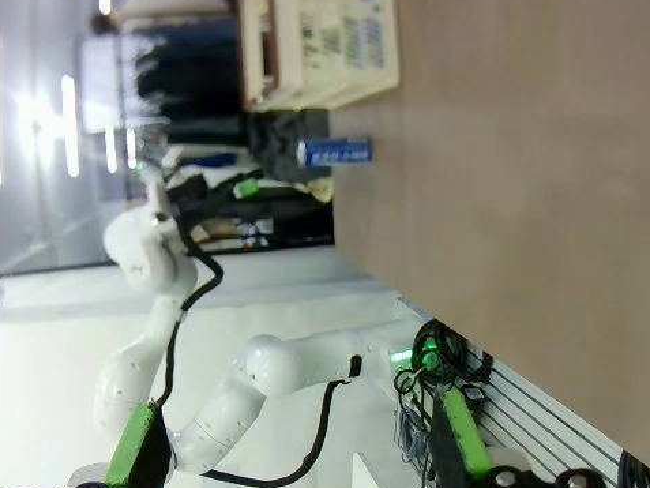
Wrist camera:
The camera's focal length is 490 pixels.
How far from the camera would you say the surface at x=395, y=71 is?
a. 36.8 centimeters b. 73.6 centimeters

b.

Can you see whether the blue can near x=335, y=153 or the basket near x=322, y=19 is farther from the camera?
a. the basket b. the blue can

b.

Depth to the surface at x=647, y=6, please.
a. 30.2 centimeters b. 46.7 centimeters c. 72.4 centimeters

a.

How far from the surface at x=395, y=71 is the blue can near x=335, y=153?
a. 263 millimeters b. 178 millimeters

b.

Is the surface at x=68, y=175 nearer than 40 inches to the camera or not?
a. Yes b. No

b.

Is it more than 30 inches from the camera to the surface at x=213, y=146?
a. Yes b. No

a.

